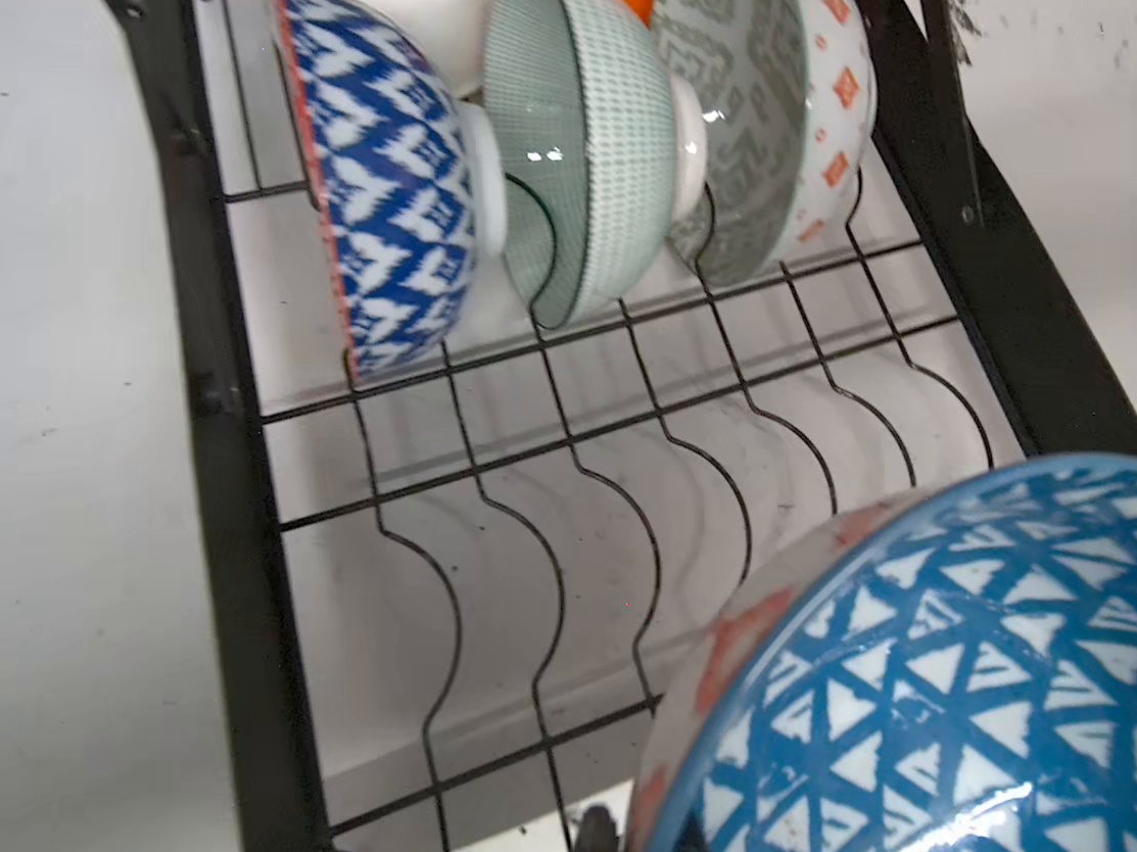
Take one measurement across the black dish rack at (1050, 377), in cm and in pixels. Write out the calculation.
Physical size ≈ 28.5 cm
Opposite edges: (191, 425), (1036, 236)
Size in pixels = sqrt((1036 - 191)^2 + (425 - 236)^2) = 866 px
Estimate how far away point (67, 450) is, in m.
0.254
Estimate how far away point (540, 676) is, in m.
0.243
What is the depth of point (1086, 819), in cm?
12.8
